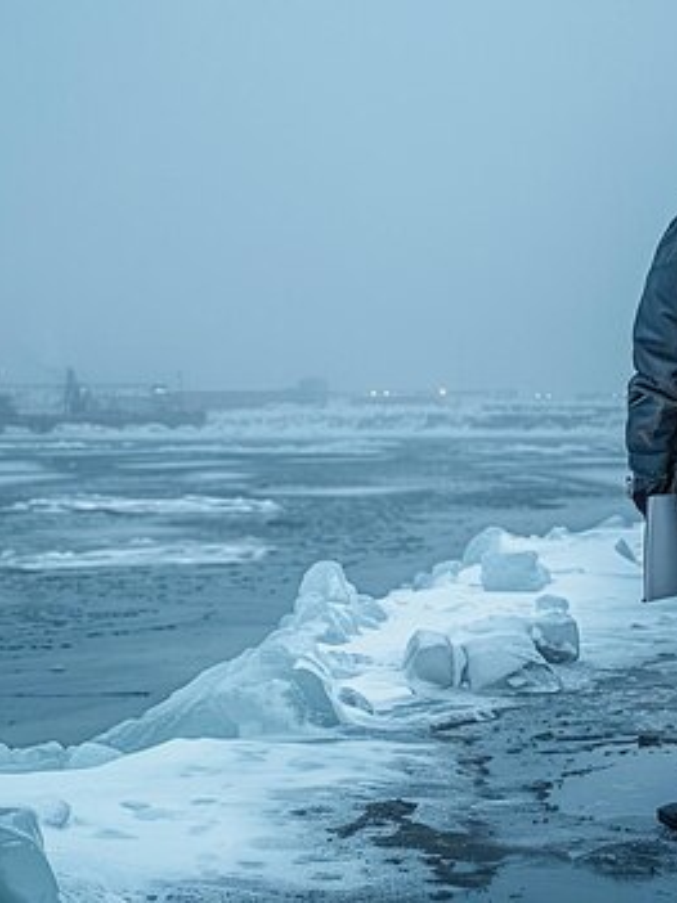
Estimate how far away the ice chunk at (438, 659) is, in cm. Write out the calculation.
Edges: (403, 658), (465, 658)
Physical size: about 25.1 cm
Size in pixels = 465 - 403 = 62 px
Focal length: about 1390 px
Depth = focal length * physical size / size in pixels = 1390 * 25.1 / 62 = 562.7 cm
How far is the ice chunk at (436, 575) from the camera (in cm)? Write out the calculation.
Edges: (413, 580), (461, 570)
Physical size: about 34.2 cm
Size in pixels = sqrt((461 - 413)^2 + (580 - 570)^2) = 49 px
Depth = focal length * physical size / size in pixels = 1390 * 34.2 / 49 = 970.2 cm
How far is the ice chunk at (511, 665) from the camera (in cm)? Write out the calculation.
Edges: (465, 680), (559, 678)
Physical size: about 37.1 cm
Size in pixels = sqrt((559 - 465)^2 + (680 - 678)^2) = 94 px
Depth = focal length * physical size / size in pixels = 1390 * 37.1 / 94 = 548.6 cm
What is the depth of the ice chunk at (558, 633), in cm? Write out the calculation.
Edges: (555, 609), (555, 664)
Physical size: about 23.2 cm
Size in pixels = 664 - 609 = 55 px
Depth = focal length * physical size / size in pixels = 1390 * 23.2 / 55 = 586.3 cm
